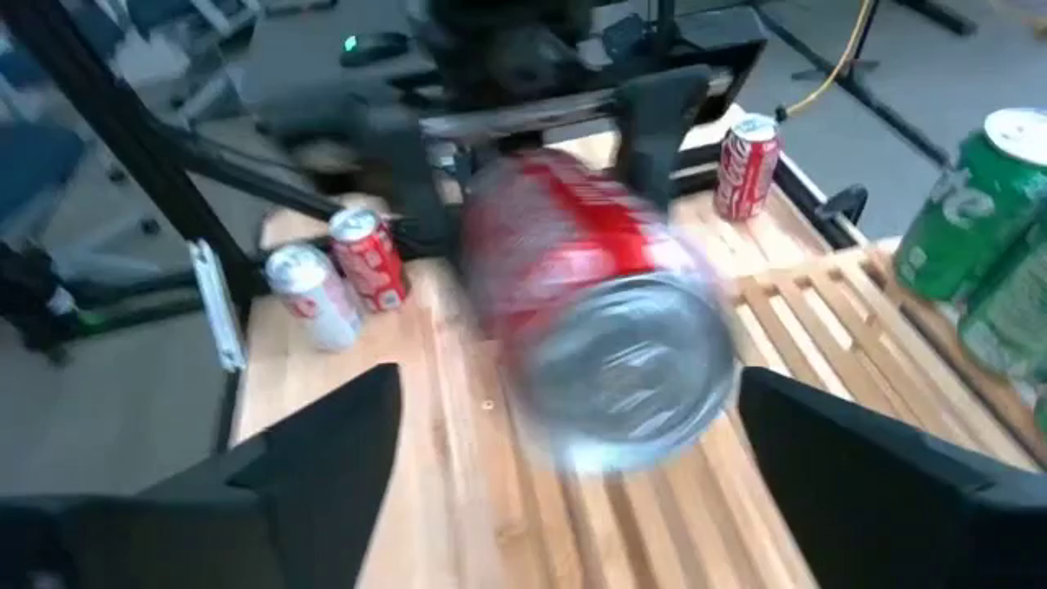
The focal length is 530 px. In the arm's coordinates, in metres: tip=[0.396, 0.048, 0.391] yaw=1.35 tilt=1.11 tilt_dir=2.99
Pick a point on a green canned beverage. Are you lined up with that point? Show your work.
Green canned beverage: pixel (1005, 316)
Where the gripper would land if it went straight down: (588, 408)
Error right in the picture: about 0.244 m
Error up in the picture: about 0.140 m
Picture right, in the arm's axes = (cos(yaw), sin(yaw)) = (cos(1.35), sin(1.35)) = (0.219, 0.976)
Picture up, in the arm's axes = (-sin(yaw), cos(yaw)) = (-0.976, 0.219)
Move = error right * picture right + error up * picture up = 0.244 * (0.219, 0.976) + 0.140 * (-0.976, 0.219) = (-0.083, 0.269) m
Goal = tip + move = (0.396, 0.048) + (-0.083, 0.269) = (0.313, 0.317) m
Distance to move = sqrt((-0.083)^2 + 0.269^2) = 0.282 m
Lined up (within 0.02 m)? 0.282 >= 0.02, so no
